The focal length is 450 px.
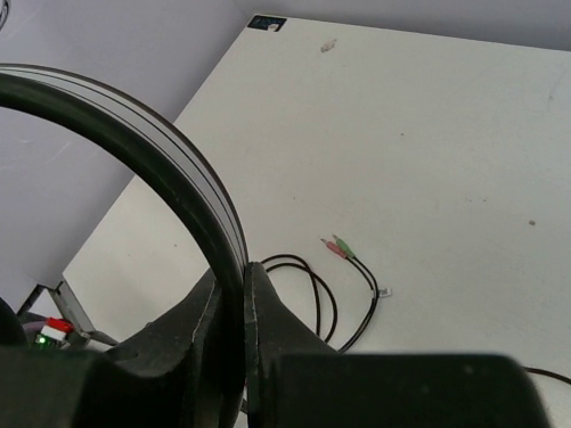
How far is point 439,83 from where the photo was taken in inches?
25.00

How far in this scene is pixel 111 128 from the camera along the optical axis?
98mm

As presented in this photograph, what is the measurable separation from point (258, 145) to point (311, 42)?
0.23 metres

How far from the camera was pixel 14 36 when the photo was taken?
0.72 m

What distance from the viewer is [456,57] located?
0.64 meters

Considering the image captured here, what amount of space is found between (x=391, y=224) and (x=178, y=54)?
618 millimetres

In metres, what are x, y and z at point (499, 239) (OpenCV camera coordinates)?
(0.232, 0.028, 0.496)

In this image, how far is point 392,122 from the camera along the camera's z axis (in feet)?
2.12

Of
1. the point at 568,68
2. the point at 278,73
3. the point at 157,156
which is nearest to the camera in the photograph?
the point at 157,156

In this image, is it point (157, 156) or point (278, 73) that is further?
point (278, 73)

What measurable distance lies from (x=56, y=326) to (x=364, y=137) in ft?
1.54

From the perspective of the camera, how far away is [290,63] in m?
0.83

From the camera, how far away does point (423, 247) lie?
0.54 m

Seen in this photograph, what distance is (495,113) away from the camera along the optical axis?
570 mm

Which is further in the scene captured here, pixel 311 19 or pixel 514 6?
pixel 311 19

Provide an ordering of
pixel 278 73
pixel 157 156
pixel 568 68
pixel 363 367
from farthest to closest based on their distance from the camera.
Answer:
pixel 278 73
pixel 568 68
pixel 157 156
pixel 363 367

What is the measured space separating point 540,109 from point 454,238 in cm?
18.6

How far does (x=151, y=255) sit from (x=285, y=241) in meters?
0.28

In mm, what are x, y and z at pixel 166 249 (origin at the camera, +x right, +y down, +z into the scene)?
(-208, 63, 769)

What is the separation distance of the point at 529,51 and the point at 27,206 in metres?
0.88

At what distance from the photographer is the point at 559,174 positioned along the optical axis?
497 mm

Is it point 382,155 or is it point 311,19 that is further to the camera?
point 311,19

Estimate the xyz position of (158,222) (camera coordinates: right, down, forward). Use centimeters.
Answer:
(-23.5, 1.6, 81.7)
